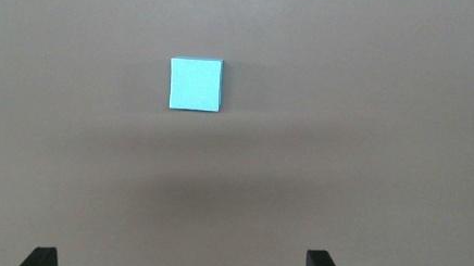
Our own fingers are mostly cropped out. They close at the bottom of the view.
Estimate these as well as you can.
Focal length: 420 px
Is the small matte sky-blue foam cube positioned less than 0.2 m from the arm's fingertips? Answer: No.
